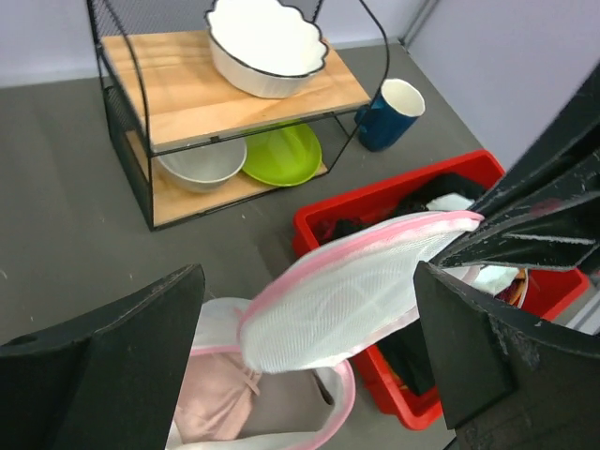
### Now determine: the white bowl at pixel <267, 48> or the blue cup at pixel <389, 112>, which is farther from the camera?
blue cup

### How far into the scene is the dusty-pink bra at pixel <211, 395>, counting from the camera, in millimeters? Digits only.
402

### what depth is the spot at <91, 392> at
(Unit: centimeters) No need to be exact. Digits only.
7

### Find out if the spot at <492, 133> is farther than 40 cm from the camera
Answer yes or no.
Yes

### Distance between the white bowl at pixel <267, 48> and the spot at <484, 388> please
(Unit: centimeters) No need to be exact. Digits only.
41

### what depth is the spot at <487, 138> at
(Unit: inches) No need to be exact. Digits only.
33

